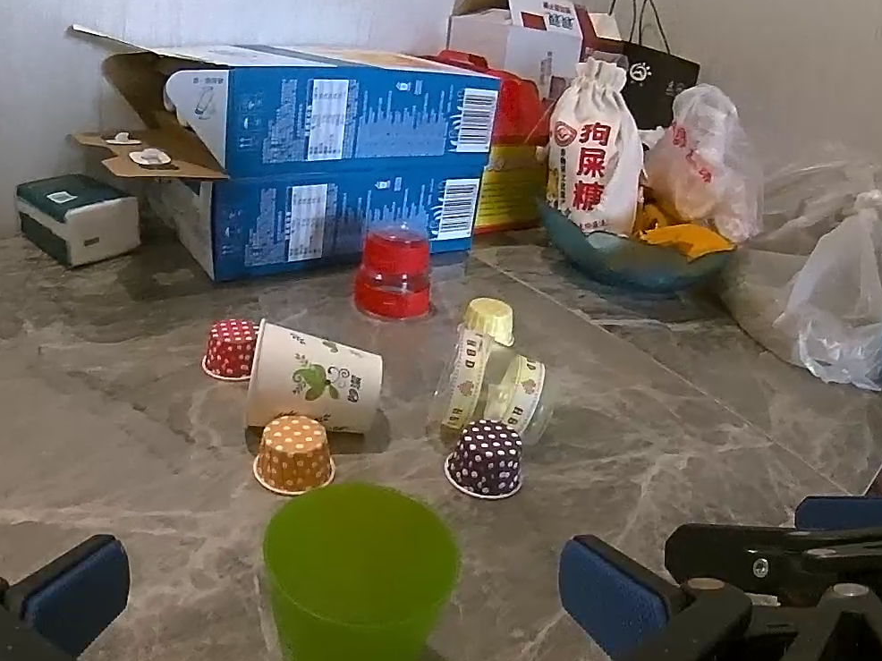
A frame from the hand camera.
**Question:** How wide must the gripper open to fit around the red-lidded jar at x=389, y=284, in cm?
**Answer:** 6.0 cm

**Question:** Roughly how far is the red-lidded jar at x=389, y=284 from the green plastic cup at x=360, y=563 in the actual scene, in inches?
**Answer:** 13.0 in

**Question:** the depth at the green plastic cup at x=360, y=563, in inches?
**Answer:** 10.2 in

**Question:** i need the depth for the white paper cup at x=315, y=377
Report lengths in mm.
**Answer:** 389 mm

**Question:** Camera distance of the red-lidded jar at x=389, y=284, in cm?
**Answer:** 54.9 cm

